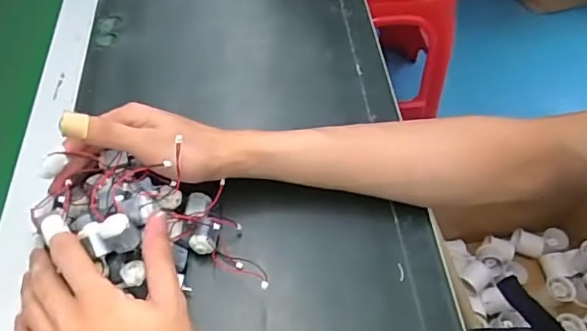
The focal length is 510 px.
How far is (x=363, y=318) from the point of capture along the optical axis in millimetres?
372

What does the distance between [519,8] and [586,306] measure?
3.404 ft

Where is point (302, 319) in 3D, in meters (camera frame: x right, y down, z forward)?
(0.006, 0.110, 0.370)

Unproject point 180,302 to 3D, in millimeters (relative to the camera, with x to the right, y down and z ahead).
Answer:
(-71, 86, 321)

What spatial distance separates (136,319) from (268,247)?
12.6 cm

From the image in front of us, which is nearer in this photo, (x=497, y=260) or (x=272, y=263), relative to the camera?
(x=272, y=263)

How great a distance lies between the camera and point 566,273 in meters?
1.173

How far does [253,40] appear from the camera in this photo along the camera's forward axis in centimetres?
53.1

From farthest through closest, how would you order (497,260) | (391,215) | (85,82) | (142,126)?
(497,260)
(85,82)
(391,215)
(142,126)

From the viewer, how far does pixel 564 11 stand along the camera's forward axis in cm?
179.1

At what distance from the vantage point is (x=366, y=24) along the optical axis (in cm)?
56.3

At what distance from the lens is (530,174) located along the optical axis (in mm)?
395

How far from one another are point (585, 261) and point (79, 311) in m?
1.145

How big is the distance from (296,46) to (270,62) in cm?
3.7

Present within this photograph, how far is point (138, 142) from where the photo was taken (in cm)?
35.0

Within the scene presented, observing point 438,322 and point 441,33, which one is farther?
point 441,33

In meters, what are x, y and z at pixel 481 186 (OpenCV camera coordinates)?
(0.141, 0.015, 0.395)

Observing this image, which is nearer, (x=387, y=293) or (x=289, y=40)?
(x=387, y=293)

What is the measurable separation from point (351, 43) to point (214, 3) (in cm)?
16.1

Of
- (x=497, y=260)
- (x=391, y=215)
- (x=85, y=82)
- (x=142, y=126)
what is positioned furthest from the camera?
(x=497, y=260)

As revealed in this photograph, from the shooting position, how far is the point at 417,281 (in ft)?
1.270

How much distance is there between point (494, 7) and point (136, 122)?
5.379 feet

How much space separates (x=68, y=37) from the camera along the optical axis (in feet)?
1.705
